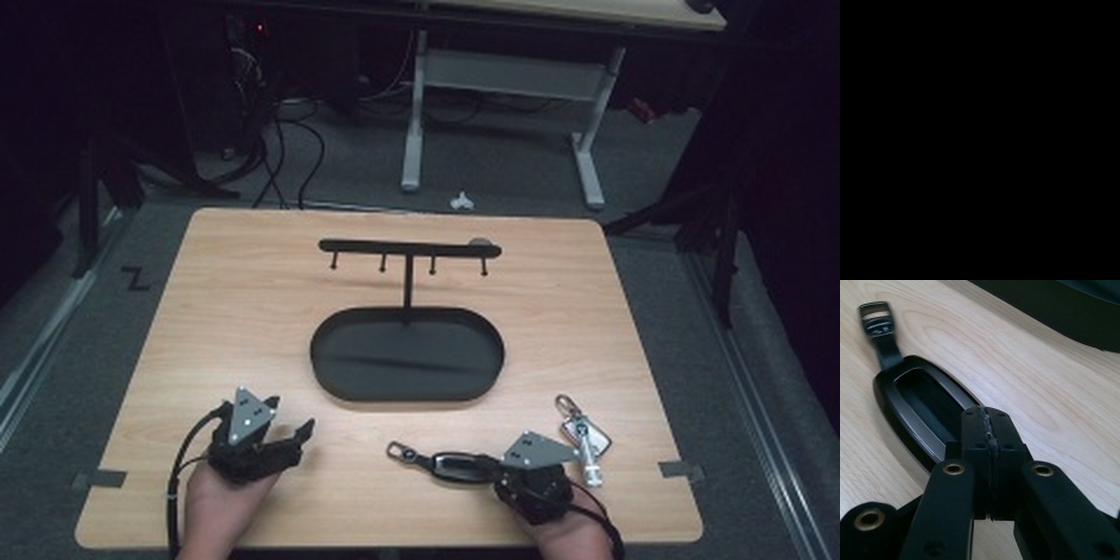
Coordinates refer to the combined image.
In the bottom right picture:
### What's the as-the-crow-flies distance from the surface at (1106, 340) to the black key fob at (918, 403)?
~12.2 centimetres

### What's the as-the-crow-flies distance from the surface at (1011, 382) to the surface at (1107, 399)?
~5.3 centimetres

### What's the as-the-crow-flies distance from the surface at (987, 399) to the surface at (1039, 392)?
~3.0 centimetres

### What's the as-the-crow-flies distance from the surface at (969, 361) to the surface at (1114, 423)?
~8.6 centimetres

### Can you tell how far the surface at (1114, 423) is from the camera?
~14.0 centimetres

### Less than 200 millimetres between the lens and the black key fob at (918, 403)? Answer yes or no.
yes

